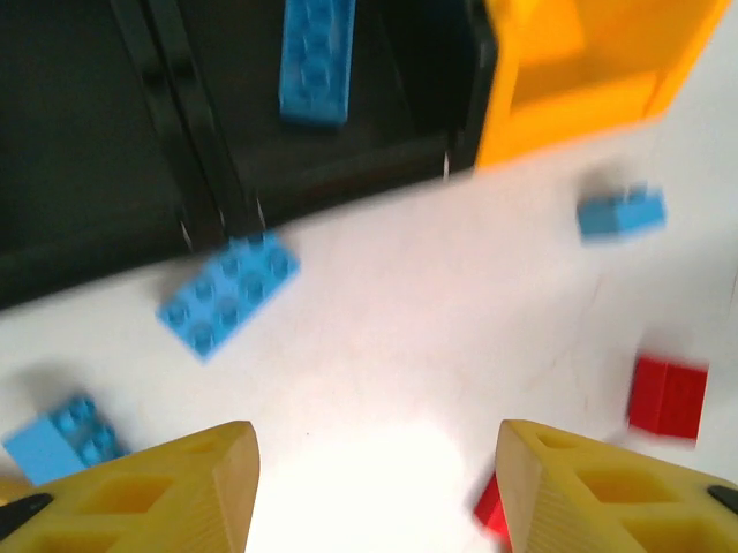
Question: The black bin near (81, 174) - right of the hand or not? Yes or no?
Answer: No

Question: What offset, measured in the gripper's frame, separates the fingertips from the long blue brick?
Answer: Left by 0.029 metres, up by 0.073 metres, forward by 0.166 metres

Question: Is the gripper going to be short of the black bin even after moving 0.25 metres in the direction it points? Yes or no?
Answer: No

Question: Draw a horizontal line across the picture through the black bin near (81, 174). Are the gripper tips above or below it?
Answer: Below

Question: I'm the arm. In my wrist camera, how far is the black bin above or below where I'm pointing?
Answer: Up by 0.024 metres

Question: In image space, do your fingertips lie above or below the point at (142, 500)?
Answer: Above

